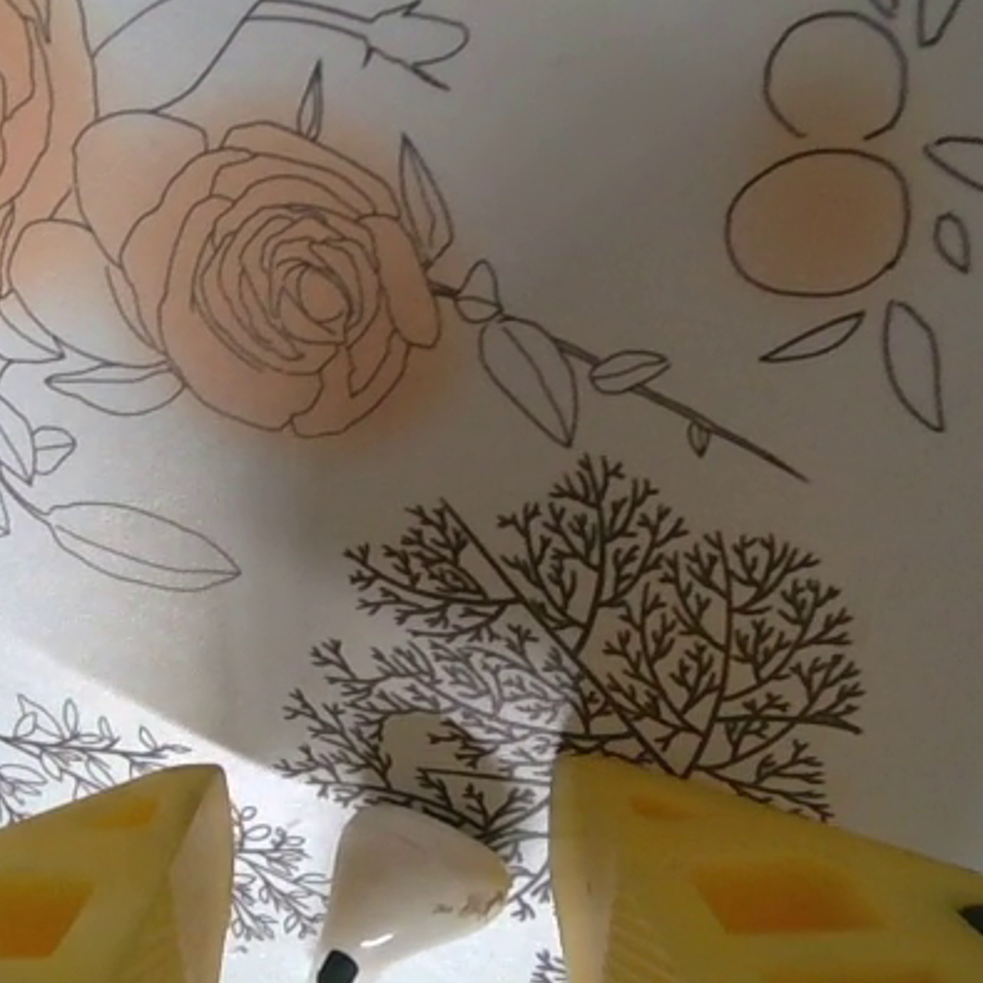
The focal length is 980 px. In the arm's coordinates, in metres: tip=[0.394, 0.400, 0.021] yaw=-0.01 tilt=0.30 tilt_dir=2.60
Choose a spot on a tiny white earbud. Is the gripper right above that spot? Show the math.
Tiny white earbud: at (416, 884)
Going straight down, the gripper lands at: (390, 805)
Offset right in the picture ~ 0.004 m
Offset up in the picture ~ -0.003 m
Picture right, in the arm's axes = (cos(yaw), sin(yaw)) = (cos(-0.01), sin(-0.01)) = (1.000, -0.010)
Picture up, in the arm's axes = (-sin(yaw), cos(yaw)) = (0.010, 1.000)
Move = offset right * picture right + offset up * picture up = 0.004 * (1.000, -0.010) + (-0.003) * (0.010, 1.000) = (0.004, -0.003) m
Target = tip + move = (0.394, 0.400) + (0.004, -0.003) = (0.398, 0.397) m
Distance to move = sqrt(0.004**2 + (-0.003)**2) = 0.005 m
Lined up (within 0.02 m)? 0.005 < 0.02, so yes
